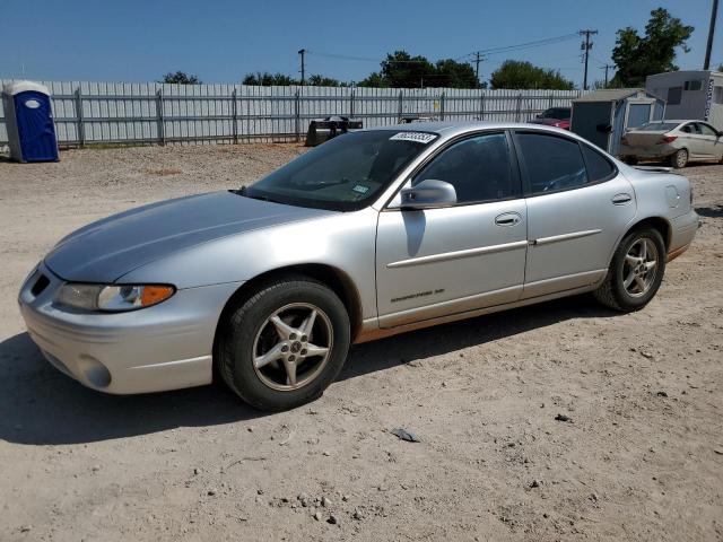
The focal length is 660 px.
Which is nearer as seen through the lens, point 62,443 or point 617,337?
point 62,443

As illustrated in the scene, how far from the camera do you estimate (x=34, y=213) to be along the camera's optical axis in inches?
394

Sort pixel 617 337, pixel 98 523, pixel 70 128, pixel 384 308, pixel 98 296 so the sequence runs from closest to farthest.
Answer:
pixel 98 523 < pixel 98 296 < pixel 384 308 < pixel 617 337 < pixel 70 128

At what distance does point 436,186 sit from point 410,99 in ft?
85.2

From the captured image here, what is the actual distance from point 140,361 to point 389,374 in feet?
5.18

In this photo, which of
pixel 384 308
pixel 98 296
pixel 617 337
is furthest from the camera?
pixel 617 337

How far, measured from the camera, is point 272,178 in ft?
14.9

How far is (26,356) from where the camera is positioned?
418 cm

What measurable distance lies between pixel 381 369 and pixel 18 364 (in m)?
2.25

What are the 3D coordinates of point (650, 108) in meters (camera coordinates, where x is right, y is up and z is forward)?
(9.11, 5.12, 20.69)

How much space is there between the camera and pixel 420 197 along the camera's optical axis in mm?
3775

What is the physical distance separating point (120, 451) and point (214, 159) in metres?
16.9

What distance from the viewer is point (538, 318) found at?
17.0ft

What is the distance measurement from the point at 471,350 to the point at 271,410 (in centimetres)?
161

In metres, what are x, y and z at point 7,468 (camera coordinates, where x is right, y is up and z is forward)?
(-1.60, -0.89, 2.96)

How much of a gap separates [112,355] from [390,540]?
1514mm

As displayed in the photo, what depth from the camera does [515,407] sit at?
3.66 m

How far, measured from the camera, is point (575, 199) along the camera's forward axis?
182 inches

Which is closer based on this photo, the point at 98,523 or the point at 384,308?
the point at 98,523

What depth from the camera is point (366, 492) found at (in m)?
2.83

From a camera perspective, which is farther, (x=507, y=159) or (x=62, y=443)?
(x=507, y=159)

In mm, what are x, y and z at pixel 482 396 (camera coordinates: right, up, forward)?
(700, -726, 3779)

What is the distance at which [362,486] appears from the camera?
2.89 meters
